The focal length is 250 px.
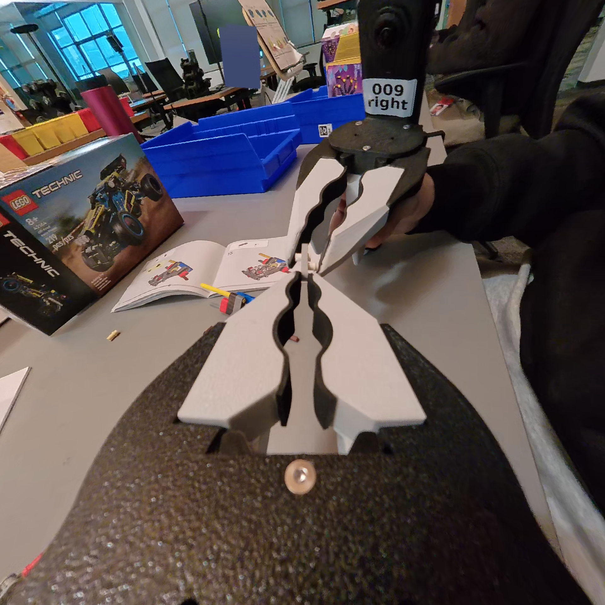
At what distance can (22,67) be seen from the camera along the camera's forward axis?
451.6 centimetres

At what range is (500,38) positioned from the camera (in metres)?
0.717

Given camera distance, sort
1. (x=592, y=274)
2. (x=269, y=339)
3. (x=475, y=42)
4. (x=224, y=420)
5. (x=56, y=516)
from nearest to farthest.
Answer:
(x=224, y=420) < (x=269, y=339) < (x=56, y=516) < (x=592, y=274) < (x=475, y=42)

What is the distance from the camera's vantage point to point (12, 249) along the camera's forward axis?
0.262m

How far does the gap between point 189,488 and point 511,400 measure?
19.6 cm

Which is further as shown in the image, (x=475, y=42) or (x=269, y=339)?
(x=475, y=42)

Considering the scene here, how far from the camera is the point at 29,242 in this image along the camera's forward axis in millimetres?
272

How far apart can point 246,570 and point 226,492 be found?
12 millimetres

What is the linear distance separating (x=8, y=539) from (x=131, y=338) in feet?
0.525

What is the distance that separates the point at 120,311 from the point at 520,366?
429 mm

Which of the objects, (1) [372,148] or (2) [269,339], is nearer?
(2) [269,339]

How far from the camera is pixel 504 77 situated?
0.791 metres

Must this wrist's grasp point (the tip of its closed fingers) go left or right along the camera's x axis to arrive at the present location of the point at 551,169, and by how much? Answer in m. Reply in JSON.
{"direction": "right", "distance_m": 0.233}

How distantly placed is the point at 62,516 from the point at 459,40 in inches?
51.70

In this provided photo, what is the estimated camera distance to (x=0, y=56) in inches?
171.69

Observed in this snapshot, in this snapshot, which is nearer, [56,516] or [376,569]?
[376,569]

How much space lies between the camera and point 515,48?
73.4cm

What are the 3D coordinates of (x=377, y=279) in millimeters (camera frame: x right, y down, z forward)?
(78, -24, 264)

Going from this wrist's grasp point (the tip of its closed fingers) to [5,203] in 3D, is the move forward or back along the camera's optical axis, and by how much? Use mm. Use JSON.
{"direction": "forward", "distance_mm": 100}

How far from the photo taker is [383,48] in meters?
0.169

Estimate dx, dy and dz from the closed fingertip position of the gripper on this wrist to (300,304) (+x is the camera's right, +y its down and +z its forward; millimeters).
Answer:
(-2, 16, 108)

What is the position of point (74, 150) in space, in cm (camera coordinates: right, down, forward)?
(-29.3, -19.6, 32.7)

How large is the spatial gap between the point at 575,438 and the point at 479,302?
10.6 cm

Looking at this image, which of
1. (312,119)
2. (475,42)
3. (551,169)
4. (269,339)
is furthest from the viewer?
(475,42)

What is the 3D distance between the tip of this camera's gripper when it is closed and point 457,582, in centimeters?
13.0

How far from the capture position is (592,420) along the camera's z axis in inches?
5.81

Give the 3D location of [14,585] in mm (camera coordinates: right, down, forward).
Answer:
(-163, 160, 143)
